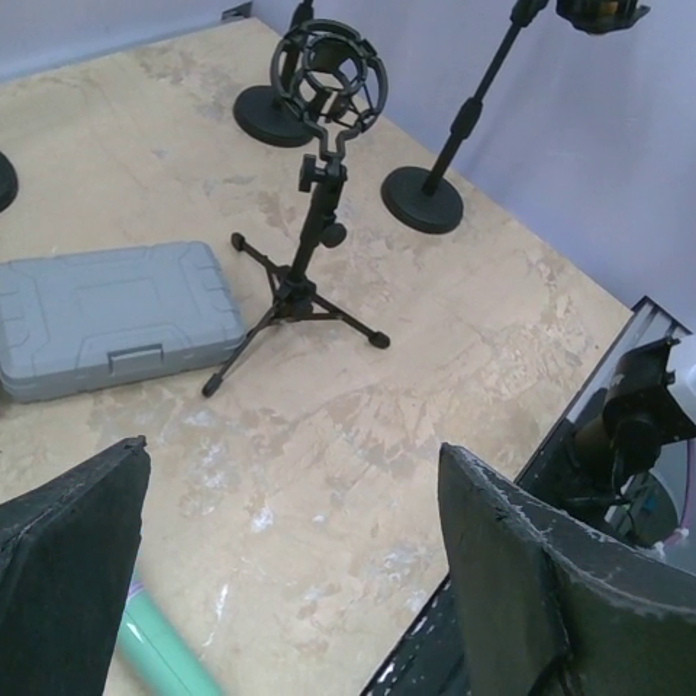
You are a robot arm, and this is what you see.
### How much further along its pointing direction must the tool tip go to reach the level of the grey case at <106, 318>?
About 27.8 centimeters, forward only.

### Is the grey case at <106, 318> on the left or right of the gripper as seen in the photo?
I'd say left.

